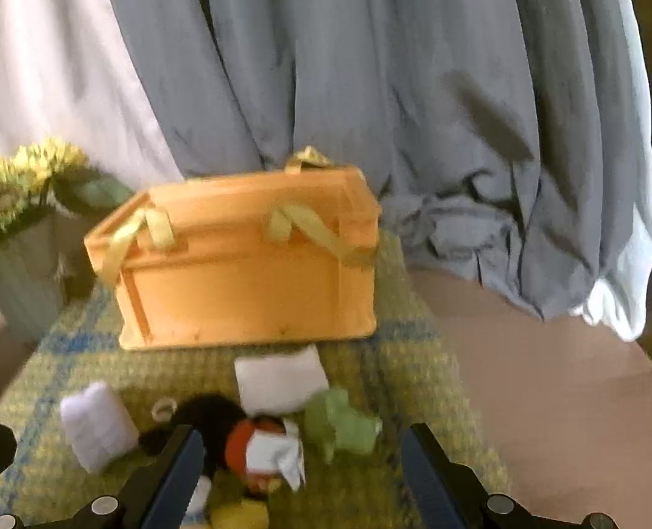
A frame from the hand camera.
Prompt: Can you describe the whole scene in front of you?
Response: An orange box with yellow ribbon-like straps sits on a yellow-green checked cloth with blue stripes. In front of it is a small pile of things, including white bundles, something green and a dark-haired doll-like toy. Grey and white curtains hang behind, and yellow flowers stand at the left.

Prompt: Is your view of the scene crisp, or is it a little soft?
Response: It is a little soft, with fine details looking slightly blurred.

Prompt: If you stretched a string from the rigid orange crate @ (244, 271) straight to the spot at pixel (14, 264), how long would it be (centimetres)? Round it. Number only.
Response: 30

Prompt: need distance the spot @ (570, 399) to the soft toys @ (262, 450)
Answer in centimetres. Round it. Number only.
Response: 31

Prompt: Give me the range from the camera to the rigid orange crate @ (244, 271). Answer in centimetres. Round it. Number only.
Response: 35

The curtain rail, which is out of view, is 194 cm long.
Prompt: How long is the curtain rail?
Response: 194 cm

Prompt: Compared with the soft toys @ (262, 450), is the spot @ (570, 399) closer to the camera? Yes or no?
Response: No.

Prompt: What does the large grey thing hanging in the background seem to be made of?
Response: It seems to be made of fabric, hanging in loose folds.

